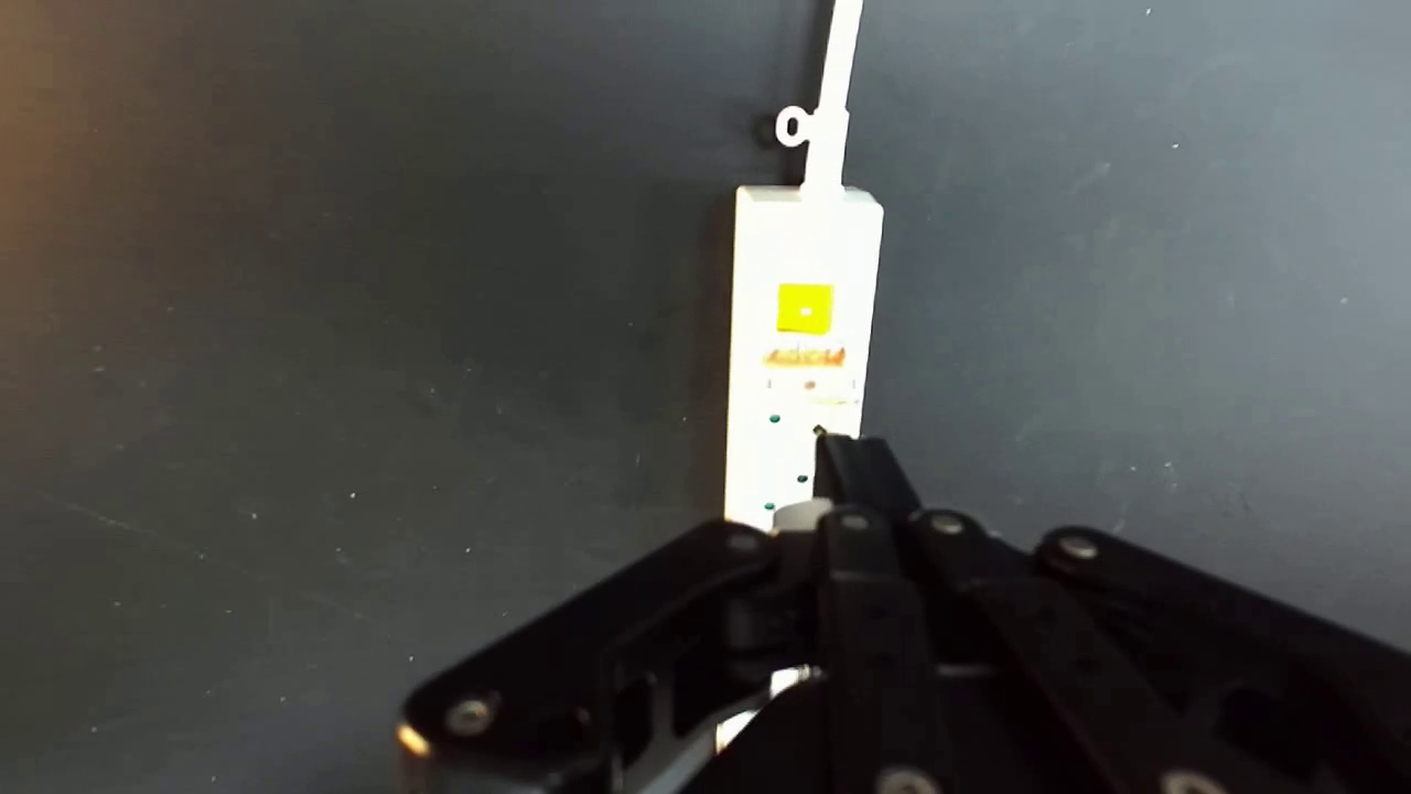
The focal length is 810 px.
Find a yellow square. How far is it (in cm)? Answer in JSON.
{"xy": [805, 309], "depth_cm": 30.0}
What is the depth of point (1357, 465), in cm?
38.9
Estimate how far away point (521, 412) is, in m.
0.350
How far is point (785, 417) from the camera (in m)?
0.325
